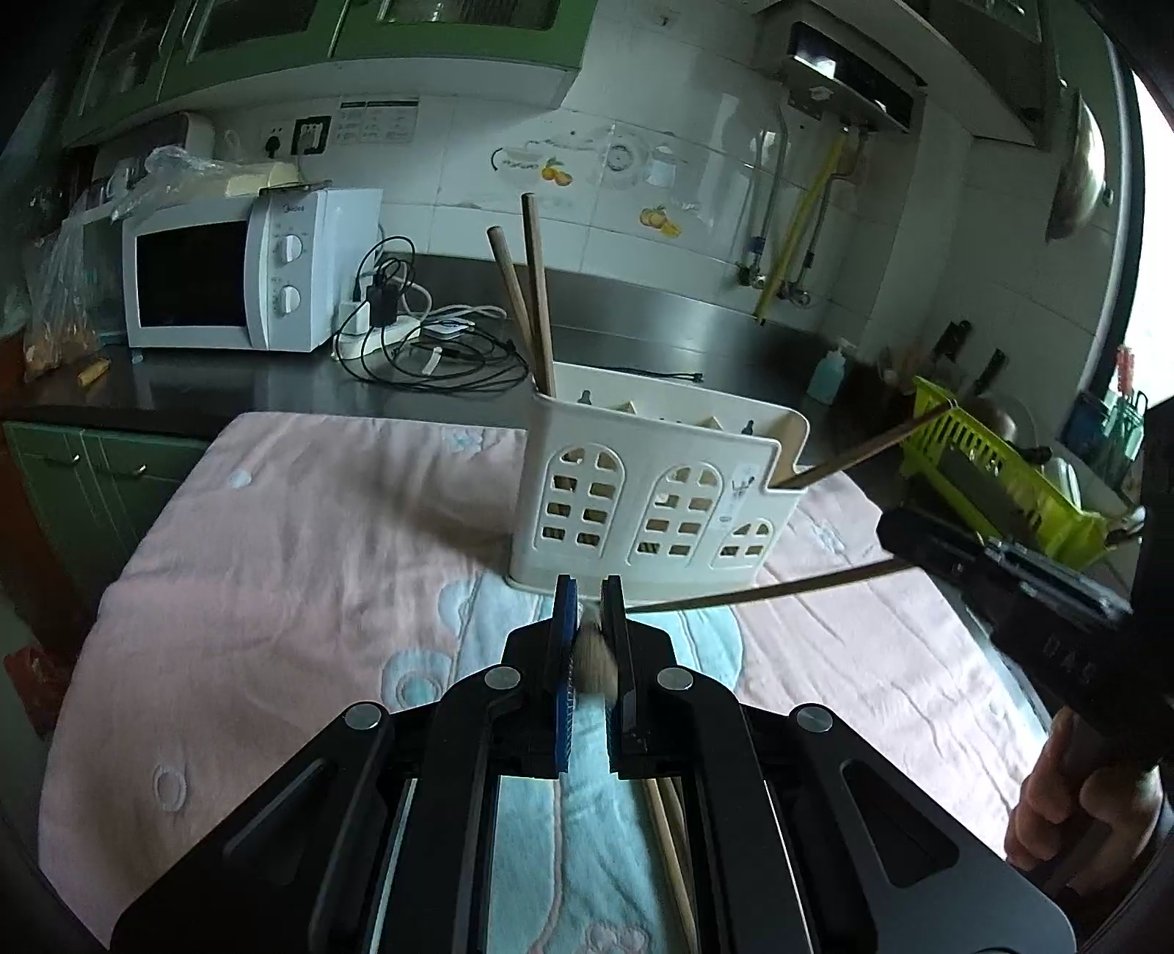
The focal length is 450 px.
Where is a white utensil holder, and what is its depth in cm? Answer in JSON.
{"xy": [646, 481], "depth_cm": 26.1}
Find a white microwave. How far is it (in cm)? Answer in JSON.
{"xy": [258, 273], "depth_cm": 45.2}
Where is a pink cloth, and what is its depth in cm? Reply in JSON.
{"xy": [307, 548], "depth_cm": 27.9}
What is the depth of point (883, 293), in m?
0.86
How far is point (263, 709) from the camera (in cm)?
17.3
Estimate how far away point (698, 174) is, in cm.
81.4
